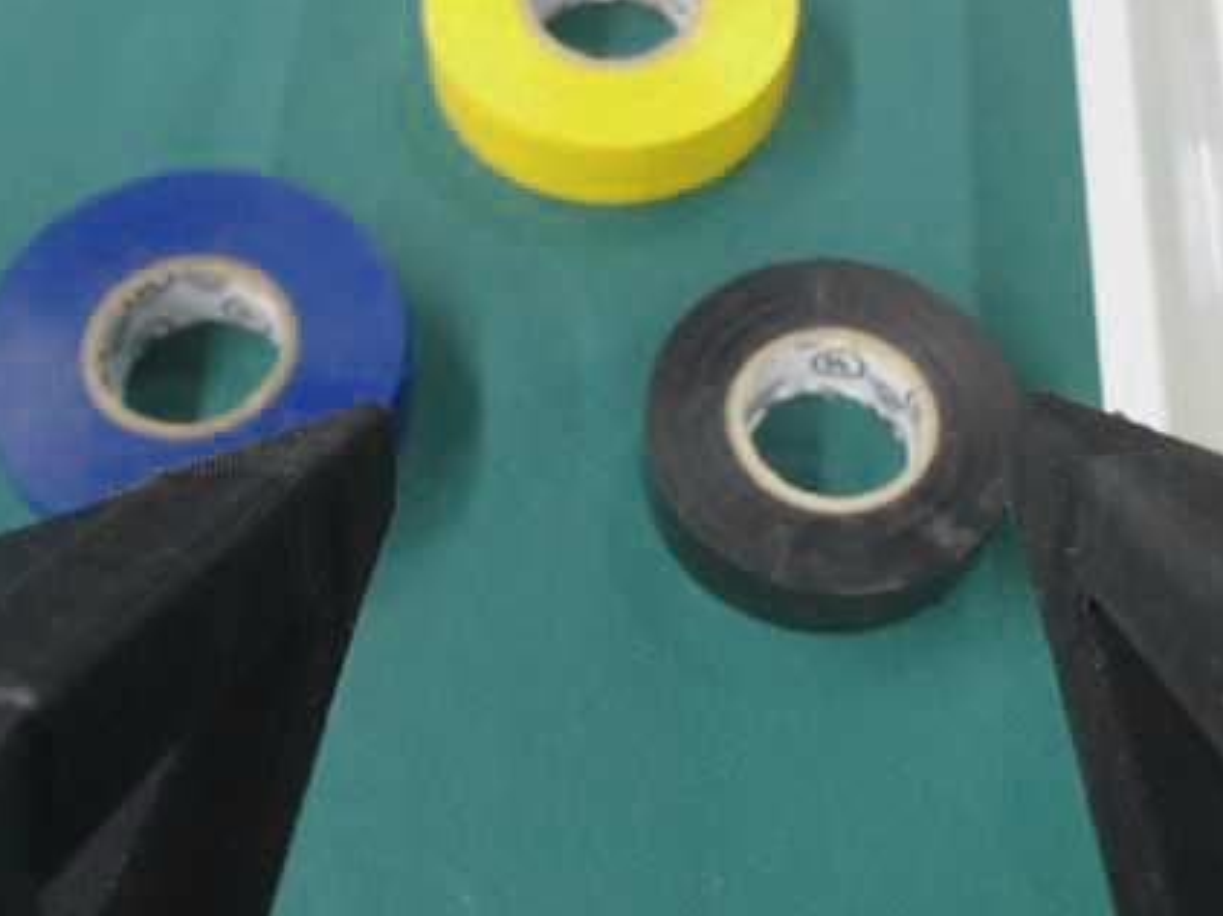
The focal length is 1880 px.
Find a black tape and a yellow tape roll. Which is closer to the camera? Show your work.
Black tape: pixel (798, 566), depth ~ 31.2 cm
Yellow tape roll: pixel (581, 128), depth ~ 35.3 cm
Compare the depths: 31.2 < 35.3
Answer: black tape
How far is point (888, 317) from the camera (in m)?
0.337
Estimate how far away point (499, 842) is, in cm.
30.4
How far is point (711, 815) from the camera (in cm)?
30.8
